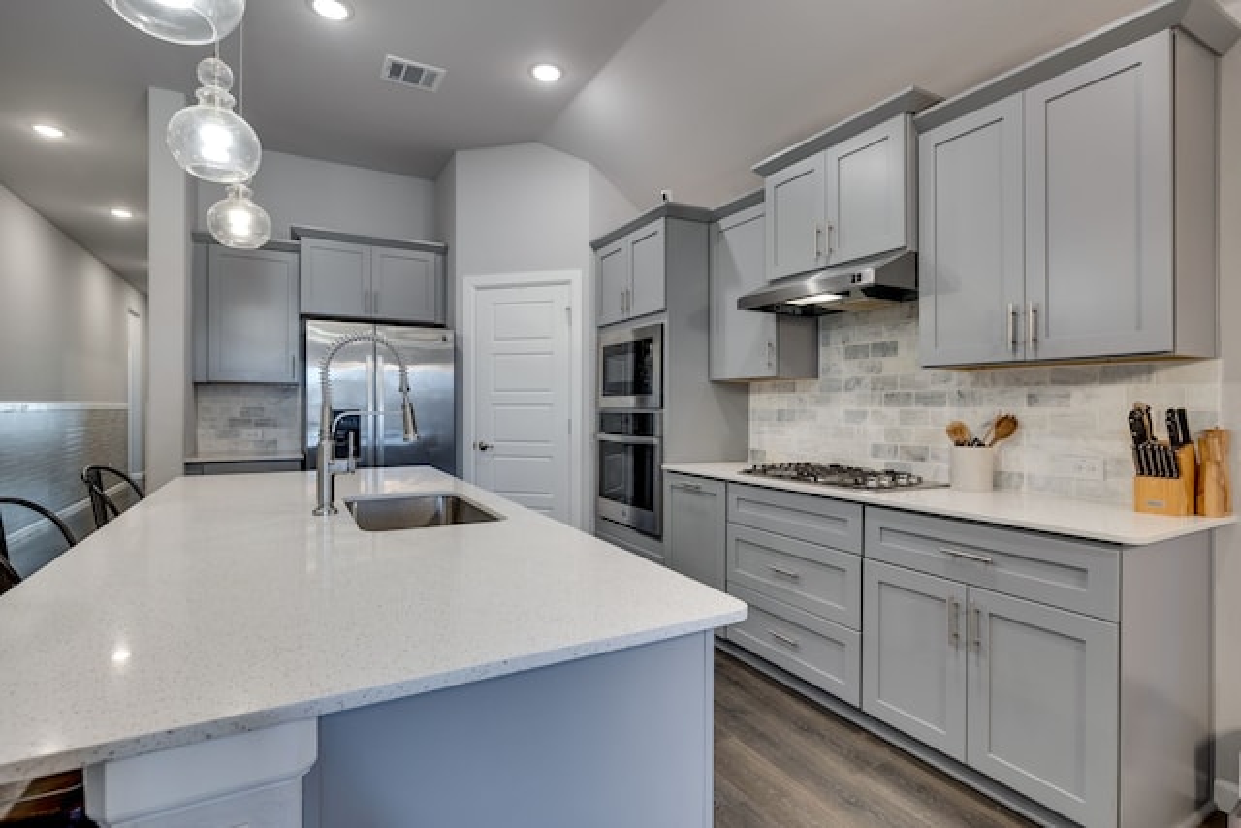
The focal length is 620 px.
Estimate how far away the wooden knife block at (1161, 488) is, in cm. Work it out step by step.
Opposite edges: (1182, 446), (1181, 516)
Physical size ~ 21.0 cm
Size in the image = sqrt((1182 - 1181)**2 + (516 - 446)**2) = 70 px
Depth = focal length * physical size / size in the image = 620 * 21.0 / 70 = 186.0 cm
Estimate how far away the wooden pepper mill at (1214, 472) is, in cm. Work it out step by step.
Opposite edges: (1212, 427), (1215, 517)
Physical size ~ 26.3 cm
Size in the image = sqrt((1215 - 1212)**2 + (517 - 427)**2) = 90 px
Depth = focal length * physical size / size in the image = 620 * 26.3 / 90 = 181.2 cm
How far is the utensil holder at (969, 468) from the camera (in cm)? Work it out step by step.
Opposite edges: (972, 446), (972, 491)
Physical size ~ 17.5 cm
Size in the image = 491 - 446 = 45 px
Depth = focal length * physical size / size in the image = 620 * 17.5 / 45 = 241.1 cm
